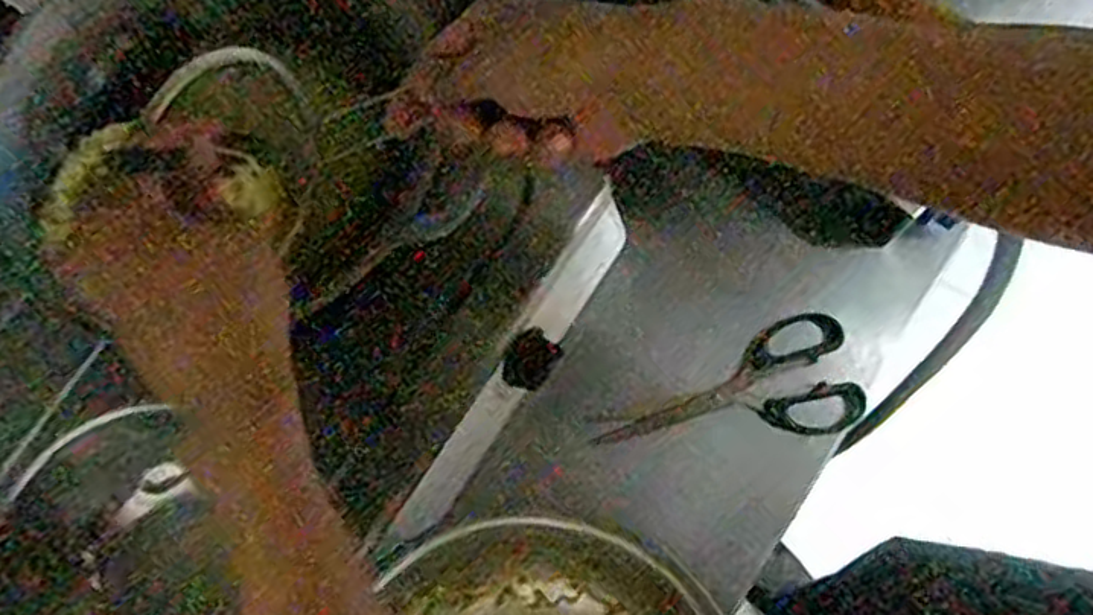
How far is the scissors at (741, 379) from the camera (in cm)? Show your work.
Edge pixels: (588, 419), (865, 409)
Physical size parallel to the image plane ≈ 20.7 cm
Size in the image = √((865 − 588)² + (419 − 409)²) = 277 px
Focal length ≈ 940 px
Depth = focal length × physical size / size in the image = 940 × 20.7 / 277 = 70.2 cm
